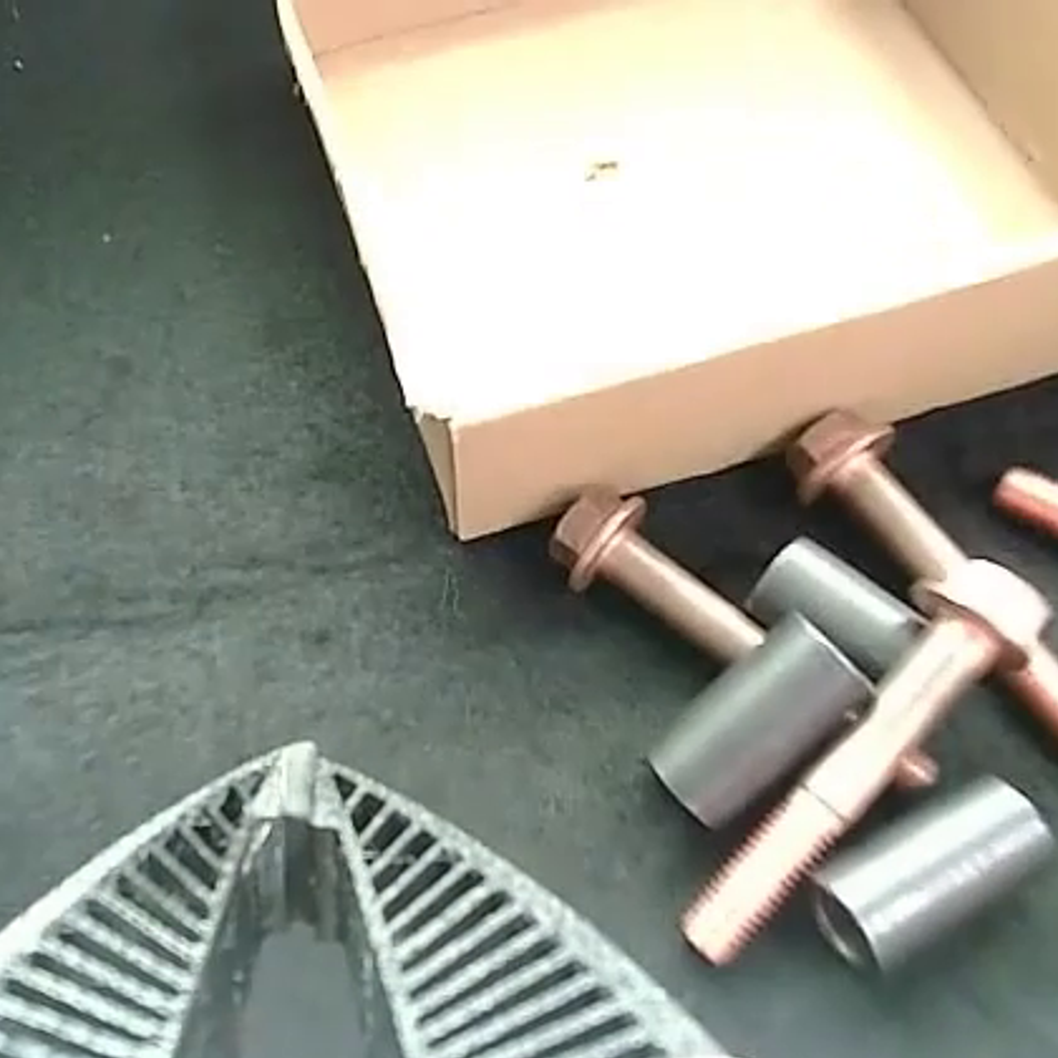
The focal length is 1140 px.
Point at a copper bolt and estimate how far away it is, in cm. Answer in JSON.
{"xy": [991, 615], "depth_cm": 20.1}
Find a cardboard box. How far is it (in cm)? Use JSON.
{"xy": [661, 227], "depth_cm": 26.6}
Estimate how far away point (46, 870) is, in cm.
20.7
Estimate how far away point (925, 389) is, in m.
0.236
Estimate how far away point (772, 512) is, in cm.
23.6
